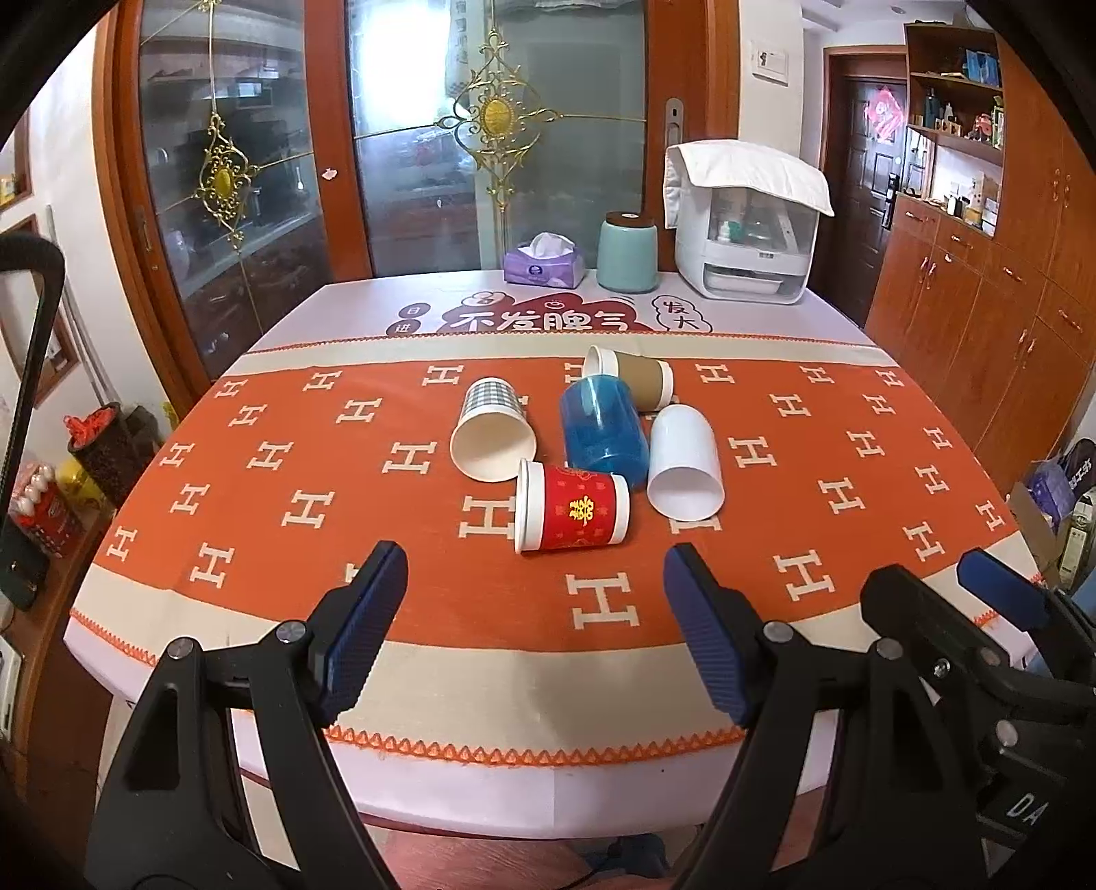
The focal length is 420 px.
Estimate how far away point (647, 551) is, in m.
0.319
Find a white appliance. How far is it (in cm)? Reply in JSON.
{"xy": [744, 205], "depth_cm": 61.6}
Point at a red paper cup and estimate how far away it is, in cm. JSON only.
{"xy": [565, 508], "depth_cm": 28.7}
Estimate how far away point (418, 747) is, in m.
0.202
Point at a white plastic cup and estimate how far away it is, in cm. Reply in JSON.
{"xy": [683, 477], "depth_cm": 31.5}
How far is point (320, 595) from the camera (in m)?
0.285
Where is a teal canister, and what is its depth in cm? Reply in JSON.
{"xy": [629, 236], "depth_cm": 66.3}
